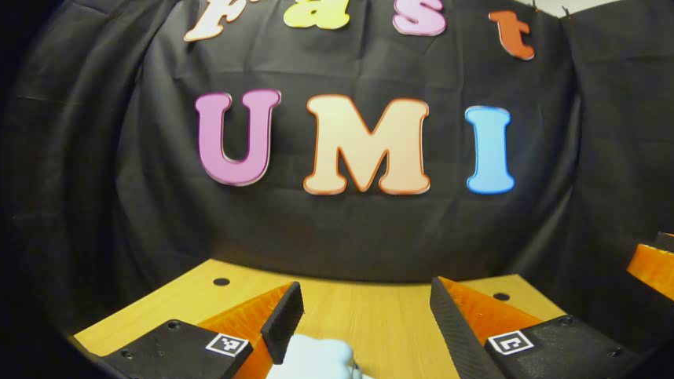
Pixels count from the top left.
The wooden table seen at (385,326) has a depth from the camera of 499 millimeters.
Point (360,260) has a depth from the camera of 714 millimeters.
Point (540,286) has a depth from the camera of 583 millimeters.
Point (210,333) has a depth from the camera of 75 millimeters.
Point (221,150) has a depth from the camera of 687 millimeters.
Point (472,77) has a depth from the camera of 600 millimeters.
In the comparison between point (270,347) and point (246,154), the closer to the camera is point (270,347).
